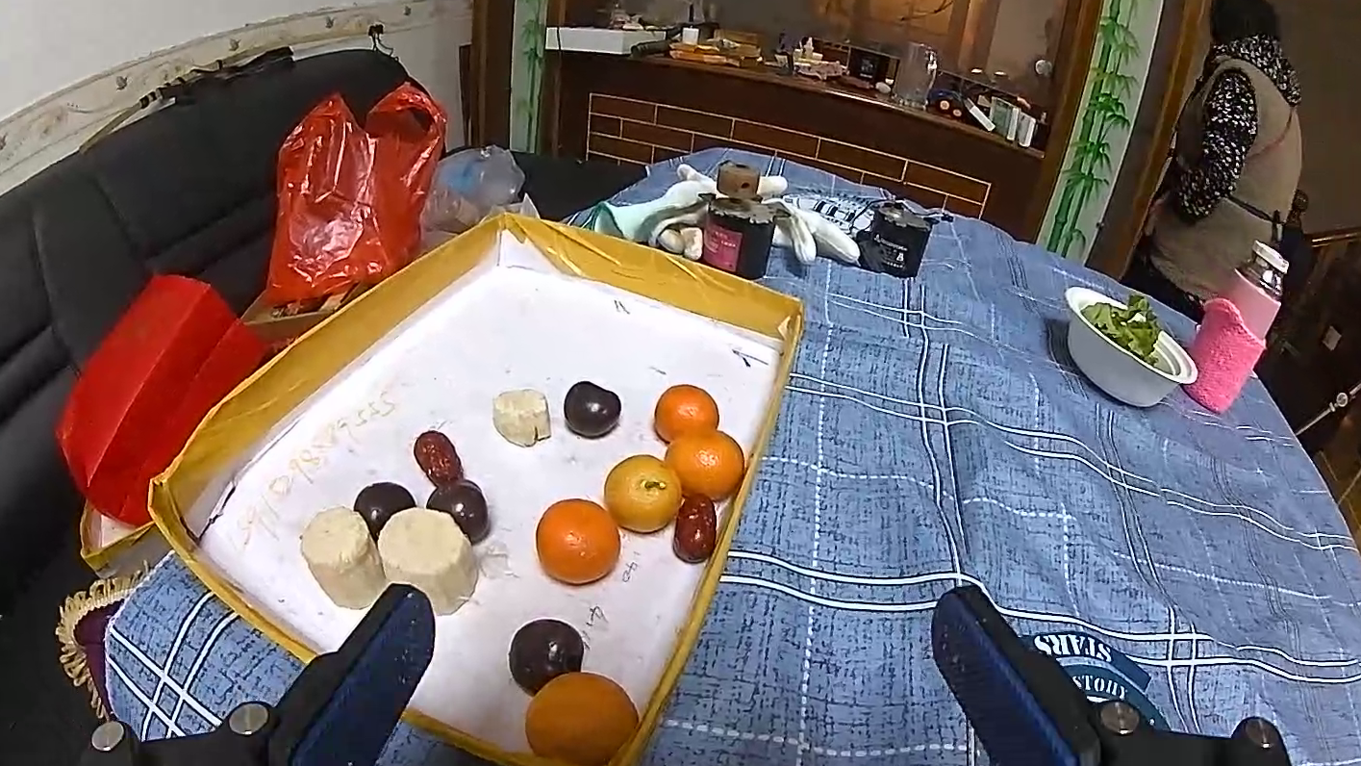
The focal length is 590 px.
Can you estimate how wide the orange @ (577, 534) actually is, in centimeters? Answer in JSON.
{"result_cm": 3.3}
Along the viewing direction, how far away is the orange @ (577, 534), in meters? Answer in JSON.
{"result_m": 0.226}
